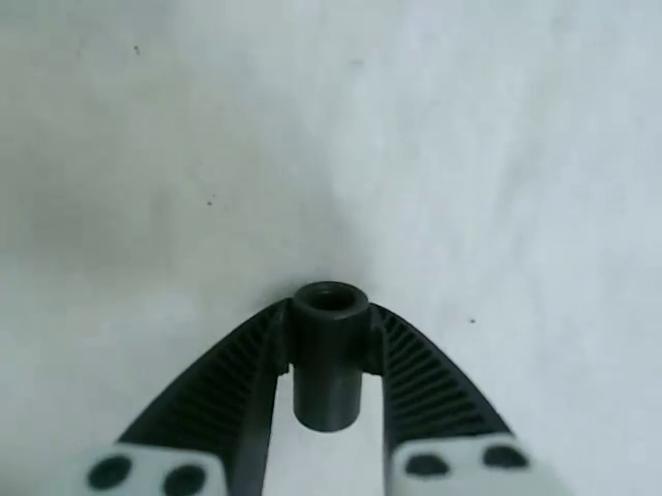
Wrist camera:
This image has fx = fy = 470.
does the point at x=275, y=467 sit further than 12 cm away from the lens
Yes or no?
Yes
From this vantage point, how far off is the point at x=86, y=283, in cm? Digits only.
14.6
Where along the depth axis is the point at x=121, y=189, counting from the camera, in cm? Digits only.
13.5
